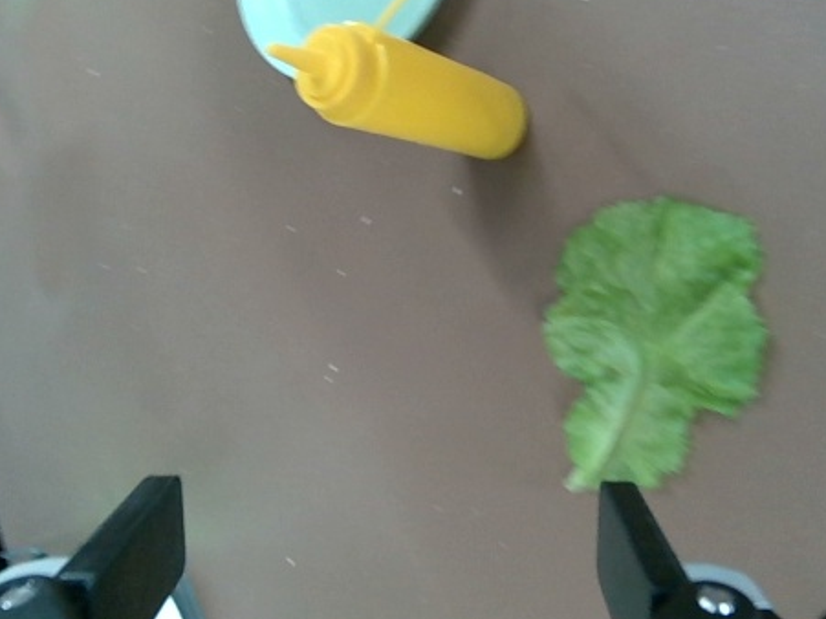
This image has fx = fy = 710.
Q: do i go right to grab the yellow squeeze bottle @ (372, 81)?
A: No.
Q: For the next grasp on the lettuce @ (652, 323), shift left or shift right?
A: right
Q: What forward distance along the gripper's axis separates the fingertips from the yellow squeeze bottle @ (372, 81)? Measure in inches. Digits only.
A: 6.4
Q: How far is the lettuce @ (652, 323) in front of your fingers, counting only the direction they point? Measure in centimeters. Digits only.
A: 20.6
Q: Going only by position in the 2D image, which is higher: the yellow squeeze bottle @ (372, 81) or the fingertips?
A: The yellow squeeze bottle @ (372, 81).
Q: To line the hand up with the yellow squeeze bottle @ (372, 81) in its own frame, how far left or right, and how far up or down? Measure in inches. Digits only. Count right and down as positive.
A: (-0.8, -4.4)
